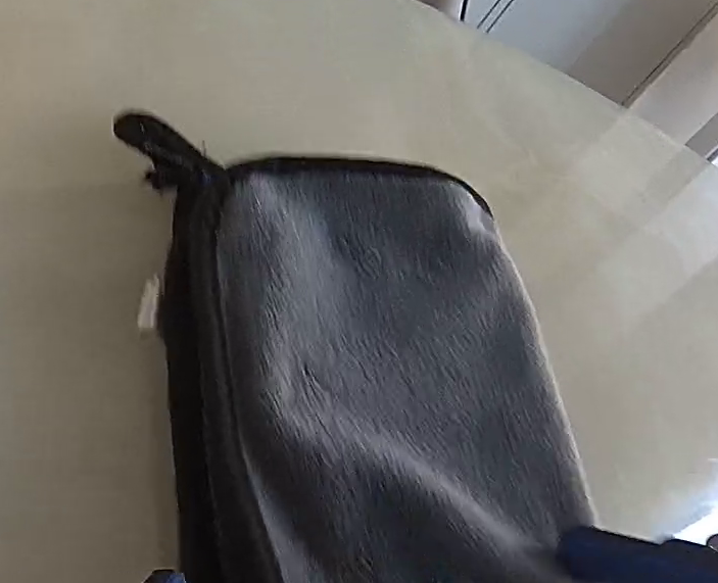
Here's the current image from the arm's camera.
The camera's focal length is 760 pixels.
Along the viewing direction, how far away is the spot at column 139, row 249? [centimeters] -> 25.3cm
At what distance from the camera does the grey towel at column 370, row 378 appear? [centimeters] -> 23.1cm
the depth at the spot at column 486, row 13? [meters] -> 1.311m
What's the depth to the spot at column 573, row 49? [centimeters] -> 139.0cm
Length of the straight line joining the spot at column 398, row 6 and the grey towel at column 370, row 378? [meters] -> 0.345m
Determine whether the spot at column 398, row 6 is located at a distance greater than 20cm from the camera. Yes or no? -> yes
